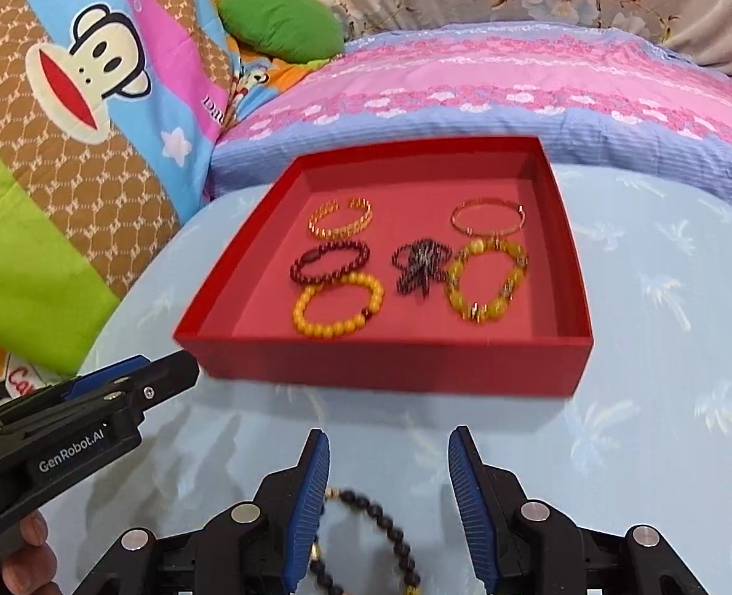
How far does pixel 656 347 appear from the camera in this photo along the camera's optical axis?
181 mm

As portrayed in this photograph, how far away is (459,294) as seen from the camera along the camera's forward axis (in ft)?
0.787

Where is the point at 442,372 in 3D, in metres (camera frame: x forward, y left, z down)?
(0.182, -0.038, 0.036)

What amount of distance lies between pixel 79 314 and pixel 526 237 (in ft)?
1.460

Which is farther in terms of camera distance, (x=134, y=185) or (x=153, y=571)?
(x=134, y=185)

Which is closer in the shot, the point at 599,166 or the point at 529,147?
the point at 529,147

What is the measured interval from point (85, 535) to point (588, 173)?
1.780 feet

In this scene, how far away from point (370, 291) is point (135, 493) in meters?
0.222

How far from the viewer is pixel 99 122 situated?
1.136 feet

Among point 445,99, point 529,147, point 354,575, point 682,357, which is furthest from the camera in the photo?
point 445,99

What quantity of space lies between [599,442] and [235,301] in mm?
262

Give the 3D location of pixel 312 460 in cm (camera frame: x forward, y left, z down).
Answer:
(9.8, 1.5, 4.5)

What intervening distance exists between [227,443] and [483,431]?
15.3 centimetres

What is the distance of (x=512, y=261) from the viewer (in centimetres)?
25.9

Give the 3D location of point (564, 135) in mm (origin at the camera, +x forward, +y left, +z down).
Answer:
(355, -214, -187)

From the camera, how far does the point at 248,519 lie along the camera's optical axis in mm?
70

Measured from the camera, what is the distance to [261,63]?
0.734 metres

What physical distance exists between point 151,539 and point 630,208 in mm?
378

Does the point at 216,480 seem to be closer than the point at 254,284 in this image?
Yes

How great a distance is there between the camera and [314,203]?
38.8 centimetres

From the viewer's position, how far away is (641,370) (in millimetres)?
174

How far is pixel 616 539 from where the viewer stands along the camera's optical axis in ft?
0.196

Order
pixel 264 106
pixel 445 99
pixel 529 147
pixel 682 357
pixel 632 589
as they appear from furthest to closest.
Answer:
pixel 264 106 > pixel 445 99 > pixel 529 147 > pixel 682 357 > pixel 632 589
